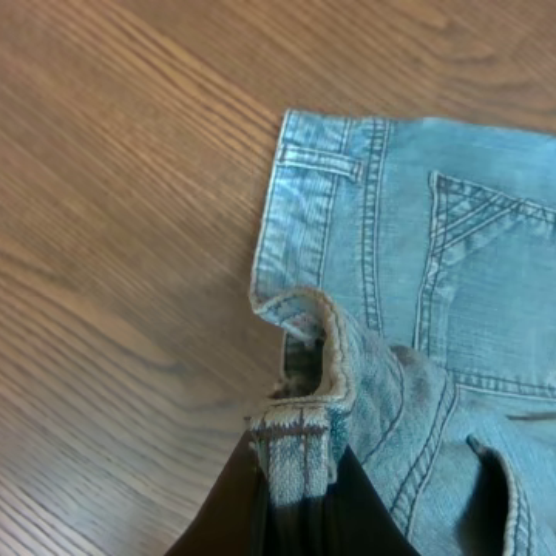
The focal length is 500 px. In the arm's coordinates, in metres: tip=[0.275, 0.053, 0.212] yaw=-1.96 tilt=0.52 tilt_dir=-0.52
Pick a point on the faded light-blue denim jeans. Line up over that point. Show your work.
Faded light-blue denim jeans: at (524, 284)
Where the gripper would land: (296, 456)
Gap right in the picture ≈ 0.162 m
Gap up in the picture ≈ 0.045 m
Picture right, in the arm's axes = (cos(yaw), sin(yaw)) = (cos(-1.96), sin(-1.96)) = (-0.379, -0.925)
Picture up, in the arm's axes = (-sin(yaw), cos(yaw)) = (0.925, -0.379)
Move = gap right × picture right + gap up × picture up = 0.162 × (-0.379, -0.925) + 0.045 × (0.925, -0.379) = (-0.020, -0.167) m
Target = tip + move = (0.275, 0.053) + (-0.020, -0.167) = (0.255, -0.114) m
Distance to move = √((-0.020)² + (-0.167)²) = 0.168 m
Already lined up (within 0.02 m)? 0.168 ≥ 0.02, so no
